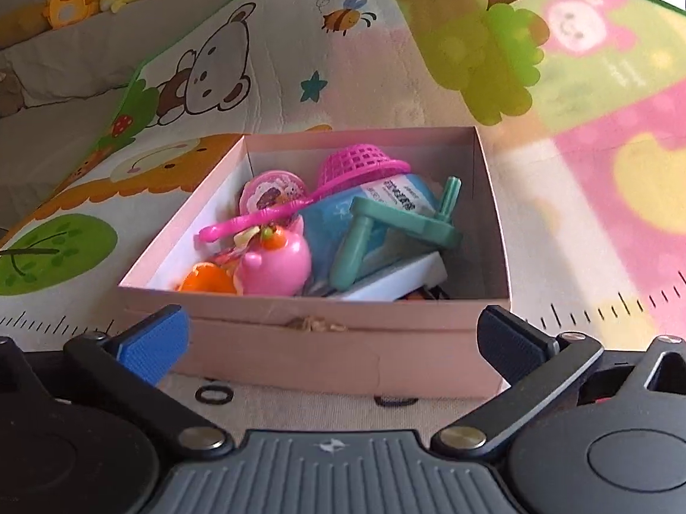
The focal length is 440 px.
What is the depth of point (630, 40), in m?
0.372
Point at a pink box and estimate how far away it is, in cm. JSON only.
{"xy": [403, 346], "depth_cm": 18.5}
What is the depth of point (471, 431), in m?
0.058
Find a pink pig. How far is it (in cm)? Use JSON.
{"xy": [274, 263], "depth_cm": 23.1}
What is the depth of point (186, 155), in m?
0.553
